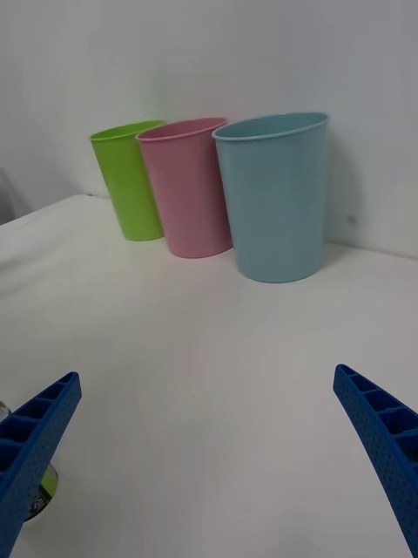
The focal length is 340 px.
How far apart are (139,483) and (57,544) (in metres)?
0.076

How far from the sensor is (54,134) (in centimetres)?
109.6

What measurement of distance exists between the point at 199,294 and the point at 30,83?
0.949m

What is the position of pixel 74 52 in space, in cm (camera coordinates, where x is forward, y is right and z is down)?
(82.3, -31.9, -55.7)

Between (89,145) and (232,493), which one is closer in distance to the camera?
(232,493)

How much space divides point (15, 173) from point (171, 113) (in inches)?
43.33

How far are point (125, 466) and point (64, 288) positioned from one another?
0.401 meters

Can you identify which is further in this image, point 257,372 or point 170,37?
point 170,37

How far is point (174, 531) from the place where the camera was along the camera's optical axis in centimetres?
27.0

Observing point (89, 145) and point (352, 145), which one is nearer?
point (352, 145)

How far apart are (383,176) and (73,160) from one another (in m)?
0.942

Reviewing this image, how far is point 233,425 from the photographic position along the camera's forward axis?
0.341 metres

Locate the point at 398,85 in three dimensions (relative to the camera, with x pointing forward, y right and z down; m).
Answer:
(0.440, 0.251, -0.255)

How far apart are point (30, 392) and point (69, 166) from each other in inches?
36.01

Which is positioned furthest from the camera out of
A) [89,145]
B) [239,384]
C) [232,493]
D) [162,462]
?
[89,145]

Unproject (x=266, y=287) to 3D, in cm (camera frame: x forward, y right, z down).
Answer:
(53.3, 9.5, 0.9)

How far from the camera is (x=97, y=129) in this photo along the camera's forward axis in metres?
0.924

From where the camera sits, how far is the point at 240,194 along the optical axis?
480 millimetres

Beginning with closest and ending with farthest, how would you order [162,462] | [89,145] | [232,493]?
1. [232,493]
2. [162,462]
3. [89,145]

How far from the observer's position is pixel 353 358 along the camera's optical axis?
15.17 inches

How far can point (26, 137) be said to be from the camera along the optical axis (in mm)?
1239

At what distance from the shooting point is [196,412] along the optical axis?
361 millimetres

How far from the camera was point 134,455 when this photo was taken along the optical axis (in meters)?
0.331
